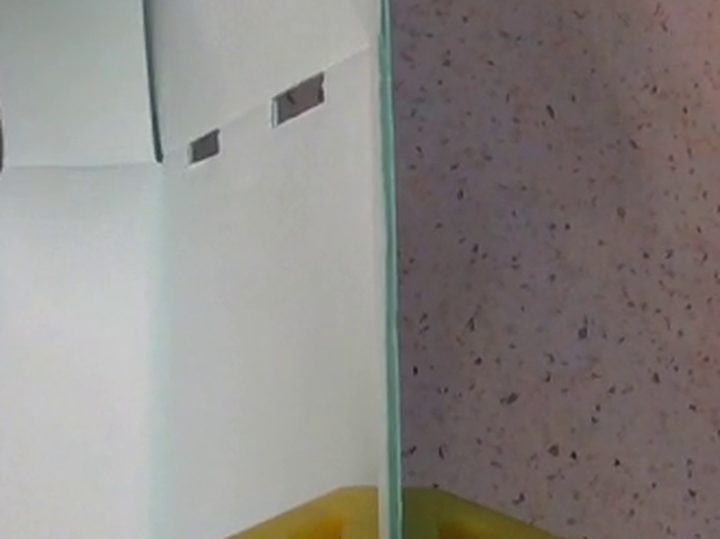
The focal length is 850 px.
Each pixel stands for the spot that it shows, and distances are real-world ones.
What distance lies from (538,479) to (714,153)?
0.13 meters

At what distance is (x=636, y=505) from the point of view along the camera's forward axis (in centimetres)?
25.9

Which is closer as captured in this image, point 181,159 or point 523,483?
point 181,159

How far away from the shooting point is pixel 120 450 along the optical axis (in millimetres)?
204

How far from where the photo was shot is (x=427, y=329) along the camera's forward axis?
25.1 centimetres

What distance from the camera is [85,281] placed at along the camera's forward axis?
207mm

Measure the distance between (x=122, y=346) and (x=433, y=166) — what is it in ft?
0.35

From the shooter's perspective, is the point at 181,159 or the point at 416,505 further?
the point at 181,159

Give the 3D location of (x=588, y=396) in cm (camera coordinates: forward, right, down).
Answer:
(26.0, 7.0, 3.8)

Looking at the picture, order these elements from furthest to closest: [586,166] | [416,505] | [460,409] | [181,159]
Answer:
[586,166] > [460,409] > [181,159] > [416,505]

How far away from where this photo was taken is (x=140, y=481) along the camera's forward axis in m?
0.20

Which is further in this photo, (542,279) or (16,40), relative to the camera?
(542,279)

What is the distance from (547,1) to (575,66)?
0.079ft

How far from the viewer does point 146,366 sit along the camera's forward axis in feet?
0.67

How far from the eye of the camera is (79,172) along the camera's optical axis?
206 millimetres

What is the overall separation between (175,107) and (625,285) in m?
0.15

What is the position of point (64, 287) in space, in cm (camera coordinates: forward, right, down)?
(20.7, -7.1, 0.4)

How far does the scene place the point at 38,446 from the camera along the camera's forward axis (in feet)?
0.67

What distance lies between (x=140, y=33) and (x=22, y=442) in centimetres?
10.0

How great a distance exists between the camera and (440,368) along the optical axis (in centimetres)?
25.0

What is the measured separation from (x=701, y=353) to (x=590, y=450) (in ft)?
0.17

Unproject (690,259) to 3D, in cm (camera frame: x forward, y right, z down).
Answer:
(27.7, 10.9, -0.3)

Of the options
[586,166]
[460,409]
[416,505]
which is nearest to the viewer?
[416,505]
